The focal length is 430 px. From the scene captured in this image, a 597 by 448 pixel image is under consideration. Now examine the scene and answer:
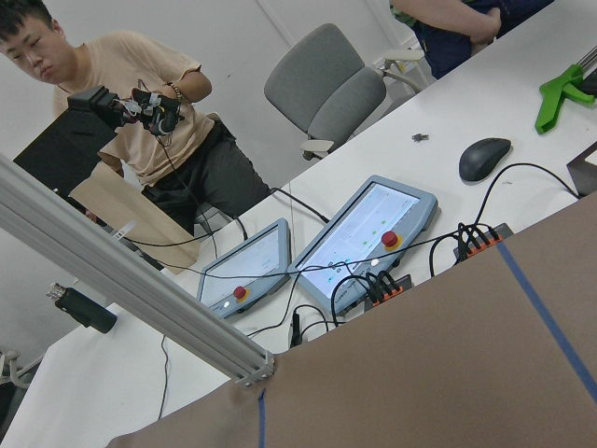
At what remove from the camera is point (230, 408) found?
0.671 m

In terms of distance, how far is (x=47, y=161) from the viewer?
1113mm

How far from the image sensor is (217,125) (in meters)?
1.691

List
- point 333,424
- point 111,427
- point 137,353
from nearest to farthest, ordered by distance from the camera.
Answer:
point 333,424 → point 111,427 → point 137,353

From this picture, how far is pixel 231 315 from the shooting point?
102.1 cm

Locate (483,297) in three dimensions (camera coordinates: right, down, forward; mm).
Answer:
(224, 91, 524)

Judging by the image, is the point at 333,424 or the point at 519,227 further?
the point at 519,227

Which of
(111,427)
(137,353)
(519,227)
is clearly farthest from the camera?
(137,353)

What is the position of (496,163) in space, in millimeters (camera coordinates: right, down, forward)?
(365, -109, 799)

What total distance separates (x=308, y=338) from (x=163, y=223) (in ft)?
2.263

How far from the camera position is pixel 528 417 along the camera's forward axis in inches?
16.18

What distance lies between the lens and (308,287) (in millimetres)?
862

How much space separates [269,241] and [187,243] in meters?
0.371

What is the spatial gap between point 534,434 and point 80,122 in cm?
109.6

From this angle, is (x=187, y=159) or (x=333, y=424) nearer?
(x=333, y=424)

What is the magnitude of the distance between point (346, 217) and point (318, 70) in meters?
1.039

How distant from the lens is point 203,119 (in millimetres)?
1656

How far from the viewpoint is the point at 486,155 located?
2.603 ft

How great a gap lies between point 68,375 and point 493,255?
136.6 cm

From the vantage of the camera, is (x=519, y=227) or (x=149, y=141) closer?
(x=519, y=227)

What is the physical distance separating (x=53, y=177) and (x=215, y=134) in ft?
2.126

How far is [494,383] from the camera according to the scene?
452mm

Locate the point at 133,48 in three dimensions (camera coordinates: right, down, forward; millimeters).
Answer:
(-551, -580, 1433)
